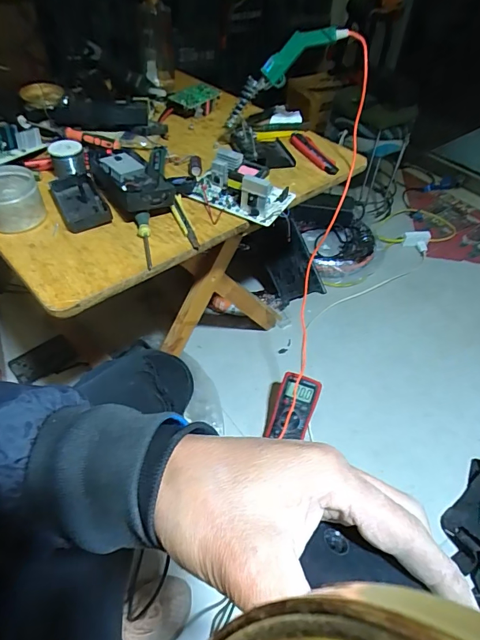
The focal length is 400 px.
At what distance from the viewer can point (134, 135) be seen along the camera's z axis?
74.9 centimetres

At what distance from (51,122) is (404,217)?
1309mm

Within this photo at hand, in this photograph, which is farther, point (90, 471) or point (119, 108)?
point (119, 108)

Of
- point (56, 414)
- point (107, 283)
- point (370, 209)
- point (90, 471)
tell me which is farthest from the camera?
point (370, 209)

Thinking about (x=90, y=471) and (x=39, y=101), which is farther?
(x=39, y=101)

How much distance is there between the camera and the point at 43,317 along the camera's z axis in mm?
1204

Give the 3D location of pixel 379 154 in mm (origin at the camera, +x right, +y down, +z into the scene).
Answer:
(486, -576, 1411)

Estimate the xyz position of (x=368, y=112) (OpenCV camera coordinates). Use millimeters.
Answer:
(386, -624, 1218)

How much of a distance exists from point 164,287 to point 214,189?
556 mm

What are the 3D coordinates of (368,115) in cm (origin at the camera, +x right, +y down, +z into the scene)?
(39.2, -62.1, 123.0)

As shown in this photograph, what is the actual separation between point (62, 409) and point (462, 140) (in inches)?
76.54

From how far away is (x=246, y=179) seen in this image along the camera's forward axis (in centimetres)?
61.5

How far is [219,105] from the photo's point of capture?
2.904 feet

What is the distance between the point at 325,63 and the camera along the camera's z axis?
4.976ft

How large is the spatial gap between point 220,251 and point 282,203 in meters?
0.162

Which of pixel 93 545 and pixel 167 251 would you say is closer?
pixel 93 545

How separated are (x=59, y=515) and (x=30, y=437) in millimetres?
43

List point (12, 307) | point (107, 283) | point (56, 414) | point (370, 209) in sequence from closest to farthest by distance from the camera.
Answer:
point (56, 414) < point (107, 283) < point (12, 307) < point (370, 209)

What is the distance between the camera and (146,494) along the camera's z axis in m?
0.185

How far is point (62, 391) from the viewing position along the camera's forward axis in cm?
24.8

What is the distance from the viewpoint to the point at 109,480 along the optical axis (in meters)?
0.194

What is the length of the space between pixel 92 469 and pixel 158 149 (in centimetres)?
65.7

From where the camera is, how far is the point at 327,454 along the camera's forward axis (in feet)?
0.424
